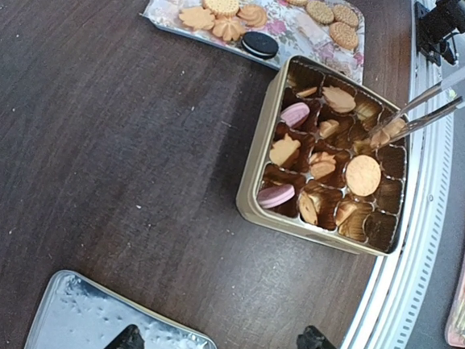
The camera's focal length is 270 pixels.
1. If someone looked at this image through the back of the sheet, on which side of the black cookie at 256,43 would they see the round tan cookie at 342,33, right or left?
Left
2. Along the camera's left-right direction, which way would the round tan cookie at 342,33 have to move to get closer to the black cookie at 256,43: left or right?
Left
